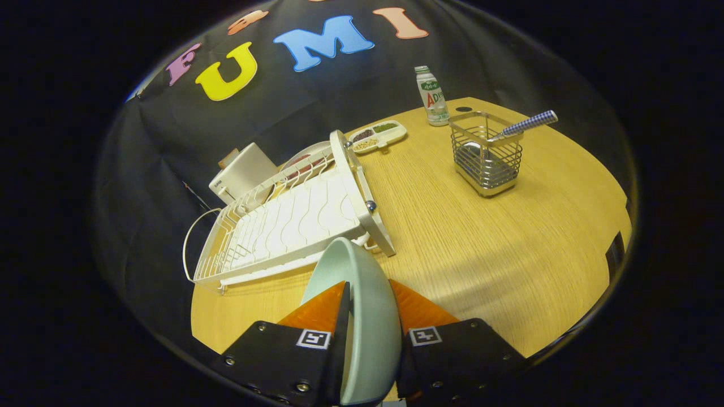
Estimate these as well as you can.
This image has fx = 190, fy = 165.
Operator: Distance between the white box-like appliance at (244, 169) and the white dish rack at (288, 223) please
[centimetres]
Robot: 24.3cm
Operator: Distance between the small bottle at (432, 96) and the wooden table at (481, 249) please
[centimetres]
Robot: 41.8cm
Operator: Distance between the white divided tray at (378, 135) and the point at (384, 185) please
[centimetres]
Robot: 23.1cm
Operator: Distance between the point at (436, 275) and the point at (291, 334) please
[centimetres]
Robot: 16.9cm
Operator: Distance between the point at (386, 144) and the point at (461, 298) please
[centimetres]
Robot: 39.9cm
